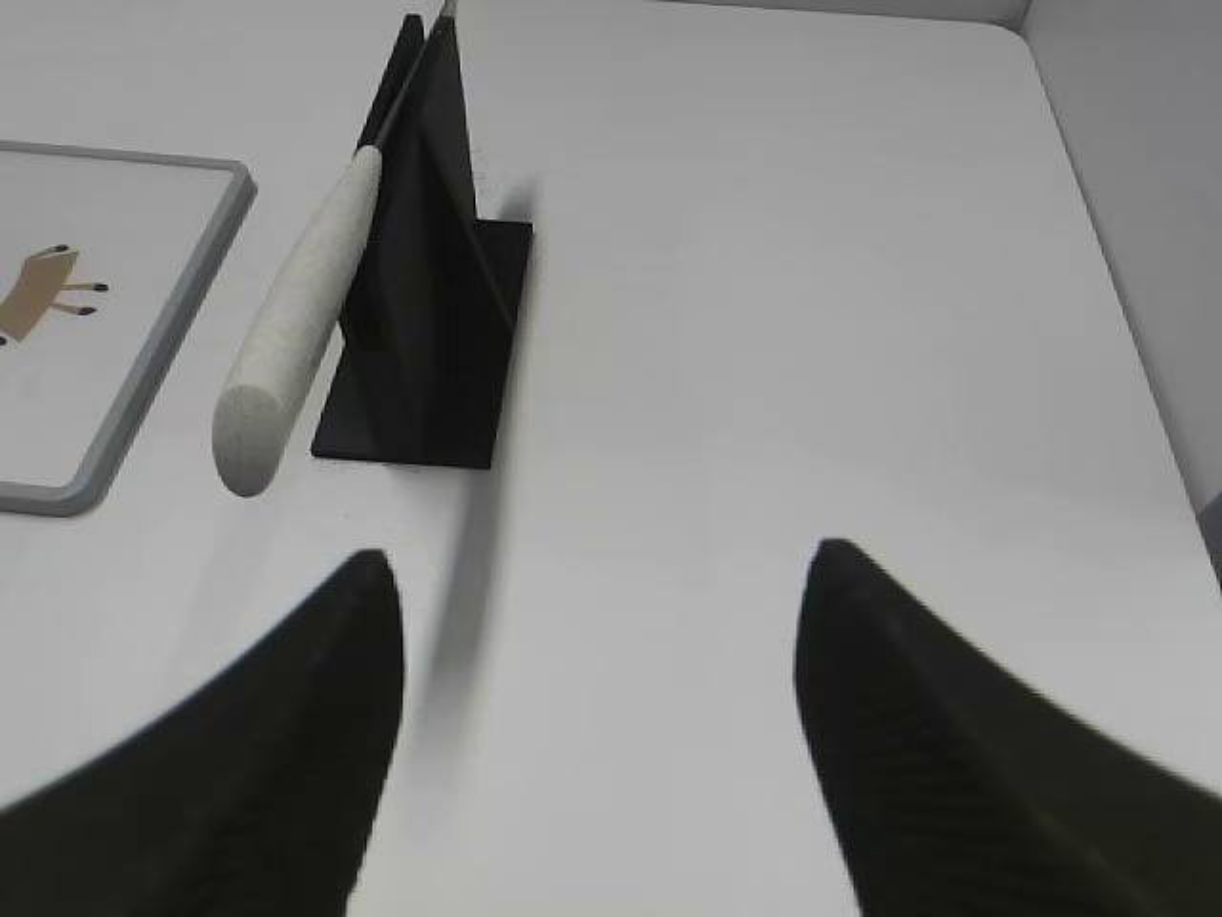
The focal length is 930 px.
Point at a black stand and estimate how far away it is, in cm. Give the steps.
Pixel: (430, 310)
Edges: (402, 463), (461, 94)
Span in pixels = sqrt((461 - 402)**2 + (463 - 94)**2) = 374 px
True span ~ 17.2 cm
Depth = focal length * true span / span in pixels = 930 * 17.2 / 374 = 42.8 cm
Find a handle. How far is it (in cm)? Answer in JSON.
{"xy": [281, 352], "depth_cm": 25.6}
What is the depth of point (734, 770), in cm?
33.9
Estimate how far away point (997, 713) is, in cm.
8.0
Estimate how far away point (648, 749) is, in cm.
34.3
